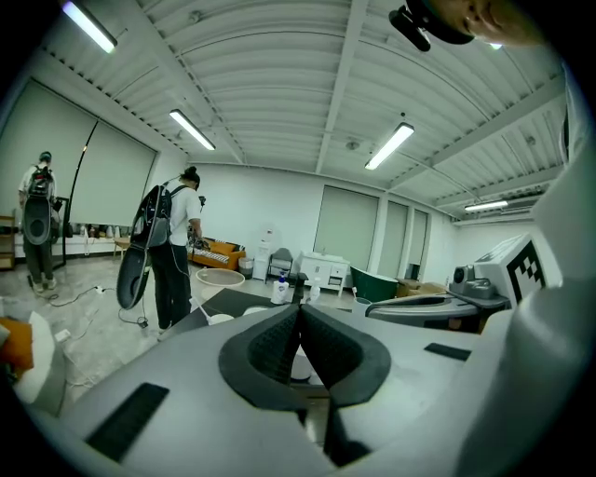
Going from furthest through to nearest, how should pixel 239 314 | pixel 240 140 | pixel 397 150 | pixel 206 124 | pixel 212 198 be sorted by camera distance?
pixel 212 198, pixel 240 140, pixel 206 124, pixel 397 150, pixel 239 314

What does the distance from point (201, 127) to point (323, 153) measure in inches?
99.86

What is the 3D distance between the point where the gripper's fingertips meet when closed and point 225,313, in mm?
561

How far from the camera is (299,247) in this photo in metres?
3.47

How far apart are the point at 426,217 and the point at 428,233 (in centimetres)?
53.4

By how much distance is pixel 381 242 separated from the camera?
11.385 feet

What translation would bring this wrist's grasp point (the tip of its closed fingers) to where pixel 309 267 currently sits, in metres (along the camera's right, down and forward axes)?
(0.260, 0.601, 2.846)

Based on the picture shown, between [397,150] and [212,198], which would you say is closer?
[397,150]

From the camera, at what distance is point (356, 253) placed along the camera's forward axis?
140.82 inches

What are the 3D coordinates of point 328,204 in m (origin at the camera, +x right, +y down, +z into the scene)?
(0.810, -0.851, 3.563)

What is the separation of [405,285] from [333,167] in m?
3.32

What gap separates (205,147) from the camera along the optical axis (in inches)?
114.05

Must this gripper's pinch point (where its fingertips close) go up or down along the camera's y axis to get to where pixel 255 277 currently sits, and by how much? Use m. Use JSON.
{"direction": "down", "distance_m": 0.873}

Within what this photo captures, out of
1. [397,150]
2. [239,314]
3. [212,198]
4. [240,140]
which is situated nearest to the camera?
[239,314]

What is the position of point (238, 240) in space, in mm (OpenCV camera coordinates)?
(-1486, 93, 3455)

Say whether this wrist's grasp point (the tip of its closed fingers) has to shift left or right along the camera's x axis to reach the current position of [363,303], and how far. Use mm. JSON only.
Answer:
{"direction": "right", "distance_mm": 315}

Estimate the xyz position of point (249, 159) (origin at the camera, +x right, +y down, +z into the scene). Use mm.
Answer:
(-1240, -2009, 3288)

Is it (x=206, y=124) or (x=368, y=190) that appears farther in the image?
(x=368, y=190)

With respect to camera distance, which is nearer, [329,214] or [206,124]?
[206,124]

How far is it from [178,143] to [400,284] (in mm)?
6649

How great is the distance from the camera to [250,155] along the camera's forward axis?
320.6cm

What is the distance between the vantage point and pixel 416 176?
2.31 m

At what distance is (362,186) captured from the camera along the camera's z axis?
3.54 m

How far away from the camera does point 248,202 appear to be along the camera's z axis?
3470mm

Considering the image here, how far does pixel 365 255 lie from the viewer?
11.772ft

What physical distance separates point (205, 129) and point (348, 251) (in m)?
4.38

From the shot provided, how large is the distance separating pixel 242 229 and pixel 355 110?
334.1cm
